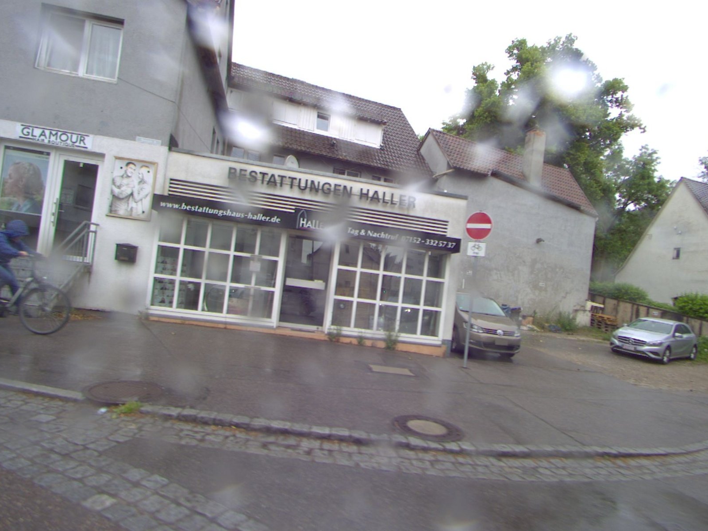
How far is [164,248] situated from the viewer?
10.1 m

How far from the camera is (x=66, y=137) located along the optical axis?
31.6 feet

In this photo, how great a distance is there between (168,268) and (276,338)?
9.41ft

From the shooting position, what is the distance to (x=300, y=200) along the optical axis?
1046cm

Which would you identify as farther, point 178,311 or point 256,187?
point 256,187

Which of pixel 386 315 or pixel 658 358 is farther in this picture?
pixel 658 358

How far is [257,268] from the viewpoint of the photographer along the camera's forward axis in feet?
31.7

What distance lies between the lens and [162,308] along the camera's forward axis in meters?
9.43

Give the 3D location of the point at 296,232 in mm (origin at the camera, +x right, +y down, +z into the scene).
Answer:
(-1342, -748, 10286)

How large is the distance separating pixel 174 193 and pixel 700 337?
825 inches

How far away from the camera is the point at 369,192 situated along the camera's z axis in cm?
1040

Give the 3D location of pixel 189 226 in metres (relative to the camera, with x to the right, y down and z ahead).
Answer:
(-3.79, -0.86, 10.20)

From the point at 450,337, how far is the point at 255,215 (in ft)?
17.7

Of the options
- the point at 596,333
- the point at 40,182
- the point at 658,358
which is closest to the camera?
the point at 40,182

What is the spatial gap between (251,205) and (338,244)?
7.29 ft

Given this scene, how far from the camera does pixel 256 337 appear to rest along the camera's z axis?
907 cm

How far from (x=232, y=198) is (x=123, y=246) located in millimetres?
2491

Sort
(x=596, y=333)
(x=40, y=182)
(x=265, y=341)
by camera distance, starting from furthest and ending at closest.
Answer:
(x=596, y=333)
(x=40, y=182)
(x=265, y=341)

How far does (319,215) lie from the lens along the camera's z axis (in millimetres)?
9800

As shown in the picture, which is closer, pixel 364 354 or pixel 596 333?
pixel 364 354

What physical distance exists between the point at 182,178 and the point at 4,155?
3.66 metres

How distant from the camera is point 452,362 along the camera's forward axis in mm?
9713

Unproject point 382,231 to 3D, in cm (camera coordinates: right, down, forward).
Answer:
(66, -75, 994)
